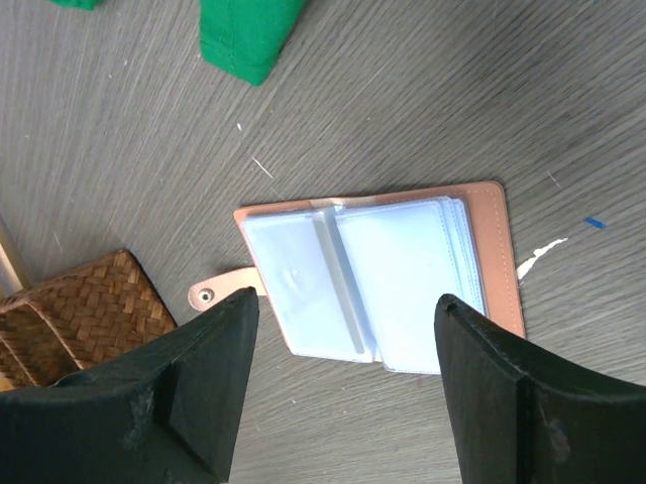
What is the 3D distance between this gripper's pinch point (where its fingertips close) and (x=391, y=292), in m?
0.073

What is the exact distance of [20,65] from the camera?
338 millimetres

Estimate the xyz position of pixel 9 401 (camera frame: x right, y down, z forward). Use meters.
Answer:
(-0.031, 0.016, 0.045)

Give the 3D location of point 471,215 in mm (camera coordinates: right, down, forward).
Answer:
(64, -11, 183)

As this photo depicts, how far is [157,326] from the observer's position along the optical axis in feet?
1.239

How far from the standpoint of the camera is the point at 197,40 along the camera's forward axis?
0.231 meters

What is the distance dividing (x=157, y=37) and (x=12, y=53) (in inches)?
6.59

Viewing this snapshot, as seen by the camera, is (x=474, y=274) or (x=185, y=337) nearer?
(x=185, y=337)

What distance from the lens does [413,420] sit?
0.885 feet

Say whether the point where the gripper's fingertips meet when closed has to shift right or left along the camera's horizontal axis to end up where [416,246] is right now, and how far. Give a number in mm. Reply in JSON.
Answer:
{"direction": "right", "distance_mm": 35}

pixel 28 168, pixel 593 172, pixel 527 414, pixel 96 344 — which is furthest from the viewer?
pixel 28 168

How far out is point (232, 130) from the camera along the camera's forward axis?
246mm

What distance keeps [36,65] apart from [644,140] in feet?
1.235

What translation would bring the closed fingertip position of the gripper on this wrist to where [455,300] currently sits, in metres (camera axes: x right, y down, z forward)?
(0.032, -0.002, -0.020)

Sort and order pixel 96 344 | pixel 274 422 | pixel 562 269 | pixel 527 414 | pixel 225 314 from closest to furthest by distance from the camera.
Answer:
pixel 527 414 → pixel 225 314 → pixel 562 269 → pixel 96 344 → pixel 274 422

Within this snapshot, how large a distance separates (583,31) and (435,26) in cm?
5.1

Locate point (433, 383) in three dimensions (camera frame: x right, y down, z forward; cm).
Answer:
(6.4, 8.2, 24.5)

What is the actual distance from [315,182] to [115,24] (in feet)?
0.502

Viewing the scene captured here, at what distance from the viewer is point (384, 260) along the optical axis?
21.0 centimetres

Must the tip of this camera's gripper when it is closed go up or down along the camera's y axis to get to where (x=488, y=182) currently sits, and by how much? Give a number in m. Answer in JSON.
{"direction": "up", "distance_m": 0.045}

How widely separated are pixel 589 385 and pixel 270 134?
19.6cm

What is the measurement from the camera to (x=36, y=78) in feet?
1.096

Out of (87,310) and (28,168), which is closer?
(87,310)

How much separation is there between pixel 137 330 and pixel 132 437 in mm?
326

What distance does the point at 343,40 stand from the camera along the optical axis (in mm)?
185

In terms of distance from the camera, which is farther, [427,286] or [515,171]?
[427,286]

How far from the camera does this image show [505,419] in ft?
0.260
